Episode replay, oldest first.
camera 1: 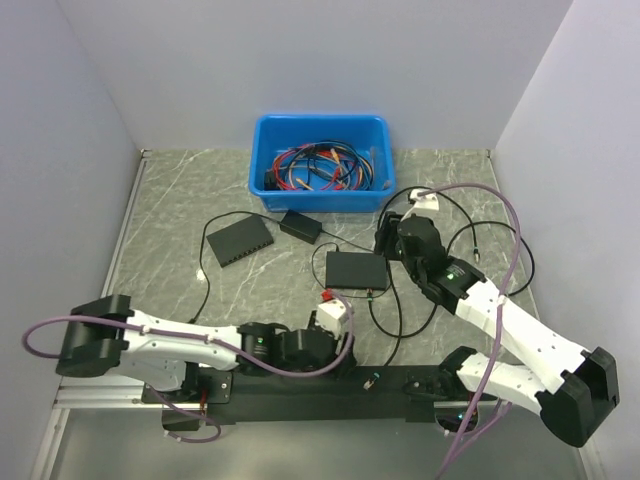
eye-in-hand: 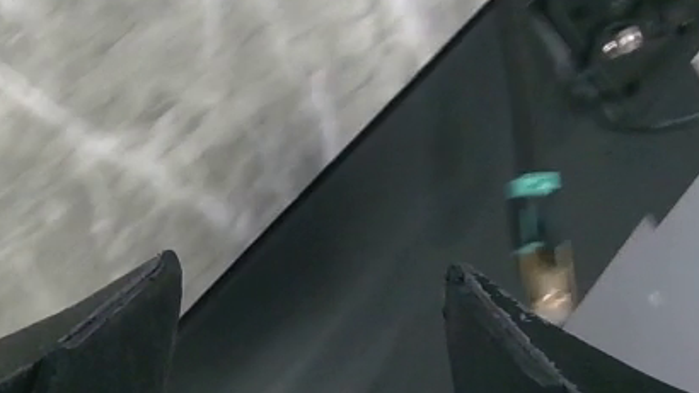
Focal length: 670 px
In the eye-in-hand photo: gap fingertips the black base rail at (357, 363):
10.0cm
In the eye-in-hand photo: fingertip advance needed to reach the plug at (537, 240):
3.5cm
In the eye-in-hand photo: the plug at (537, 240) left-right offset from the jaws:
6.5cm right
